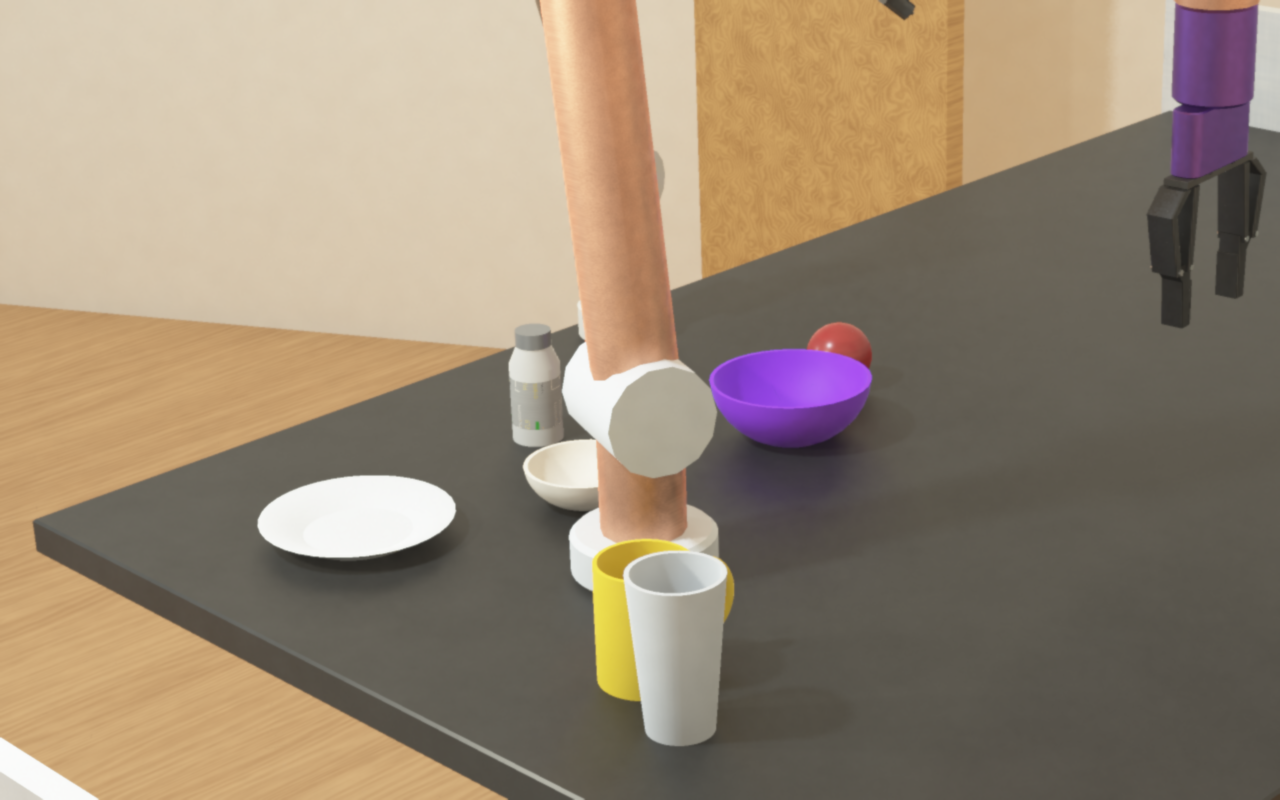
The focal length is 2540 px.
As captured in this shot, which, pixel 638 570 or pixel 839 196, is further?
pixel 839 196

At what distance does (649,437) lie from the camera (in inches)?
70.64

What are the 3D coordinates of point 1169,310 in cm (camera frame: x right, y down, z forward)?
(40.9, -6.9, 196.3)

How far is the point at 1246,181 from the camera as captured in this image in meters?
1.981

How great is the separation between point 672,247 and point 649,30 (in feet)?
1.273

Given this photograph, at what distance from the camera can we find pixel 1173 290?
1.954 m

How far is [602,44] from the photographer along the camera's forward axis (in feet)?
5.562

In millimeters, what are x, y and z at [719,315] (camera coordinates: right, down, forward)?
(75, -79, 2392)

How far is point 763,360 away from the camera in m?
2.156

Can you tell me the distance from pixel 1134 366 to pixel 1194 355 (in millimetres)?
61

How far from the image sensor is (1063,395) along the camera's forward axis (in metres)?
2.174

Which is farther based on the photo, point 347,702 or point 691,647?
point 347,702

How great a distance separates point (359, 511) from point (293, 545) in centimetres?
8.9

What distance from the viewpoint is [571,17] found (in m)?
1.689

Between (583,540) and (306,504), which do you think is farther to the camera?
(306,504)

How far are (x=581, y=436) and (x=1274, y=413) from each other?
57.8 centimetres

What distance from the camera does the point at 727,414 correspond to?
6.810 ft
